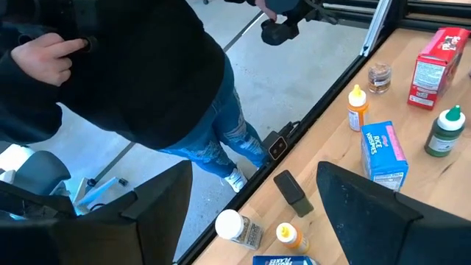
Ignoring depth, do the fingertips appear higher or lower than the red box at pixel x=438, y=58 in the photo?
In the photo, the fingertips appear lower than the red box at pixel x=438, y=58.
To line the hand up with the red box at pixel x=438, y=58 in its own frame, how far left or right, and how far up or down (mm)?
Go 299 mm to the right and 33 mm up.
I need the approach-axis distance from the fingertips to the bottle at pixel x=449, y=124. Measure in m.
Approximately 0.221 m.
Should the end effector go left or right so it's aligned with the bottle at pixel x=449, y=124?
Confirmed: right.
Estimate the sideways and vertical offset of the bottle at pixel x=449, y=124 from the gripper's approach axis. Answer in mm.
The sideways and vertical offset from the gripper's axis to the bottle at pixel x=449, y=124 is 291 mm to the right and 52 mm down.
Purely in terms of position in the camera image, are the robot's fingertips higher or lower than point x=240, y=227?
The robot's fingertips are higher in the camera image.
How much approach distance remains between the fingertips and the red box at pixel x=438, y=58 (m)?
0.280 m forward.
